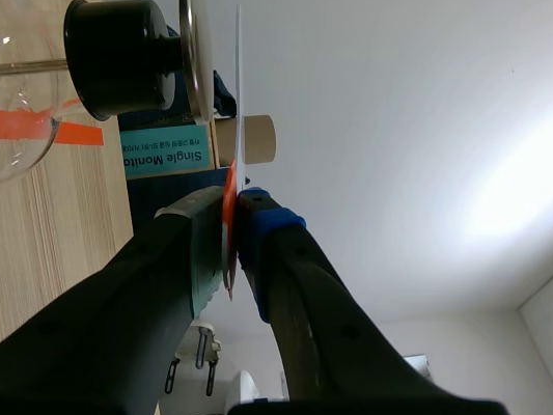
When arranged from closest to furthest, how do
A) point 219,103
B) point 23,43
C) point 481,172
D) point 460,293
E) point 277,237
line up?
point 277,237 → point 23,43 → point 219,103 → point 481,172 → point 460,293

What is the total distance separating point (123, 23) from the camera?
0.12 meters

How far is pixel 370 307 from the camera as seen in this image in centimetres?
217.2

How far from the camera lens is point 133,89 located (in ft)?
0.40

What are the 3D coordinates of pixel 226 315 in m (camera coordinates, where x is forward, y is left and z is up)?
(2.107, 0.257, -0.556)

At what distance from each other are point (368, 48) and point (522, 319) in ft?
6.69

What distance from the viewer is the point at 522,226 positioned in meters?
1.67

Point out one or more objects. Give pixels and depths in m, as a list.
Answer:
- metal plate [191, 45]: 0.116 m

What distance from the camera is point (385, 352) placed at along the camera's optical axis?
2.52 inches

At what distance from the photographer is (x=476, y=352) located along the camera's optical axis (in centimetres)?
224.3

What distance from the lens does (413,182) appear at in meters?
1.40

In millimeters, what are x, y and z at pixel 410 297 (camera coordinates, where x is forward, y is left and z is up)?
(2104, -687, -460)

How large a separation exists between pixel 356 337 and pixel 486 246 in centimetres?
193.1

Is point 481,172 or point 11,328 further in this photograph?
point 481,172

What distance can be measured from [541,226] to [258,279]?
1923 mm

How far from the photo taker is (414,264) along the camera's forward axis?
184.4 cm

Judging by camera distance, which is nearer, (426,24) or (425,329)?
(426,24)

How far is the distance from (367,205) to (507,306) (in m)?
1.39
